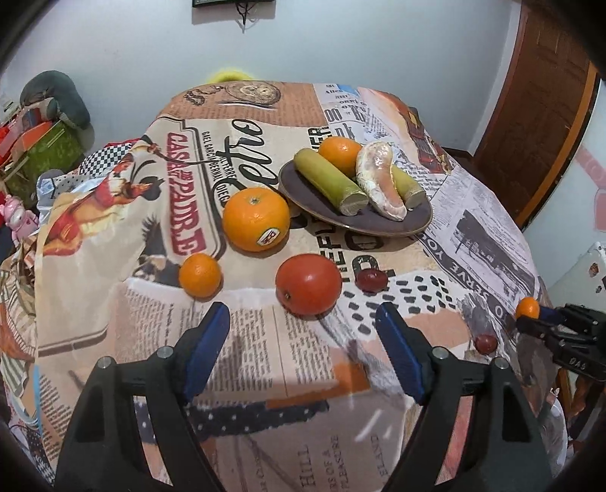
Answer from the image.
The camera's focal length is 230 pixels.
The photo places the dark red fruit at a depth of 0.197 m.
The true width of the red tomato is 0.050 m.
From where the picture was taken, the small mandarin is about 0.172 m away.
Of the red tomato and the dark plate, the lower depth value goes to the red tomato.
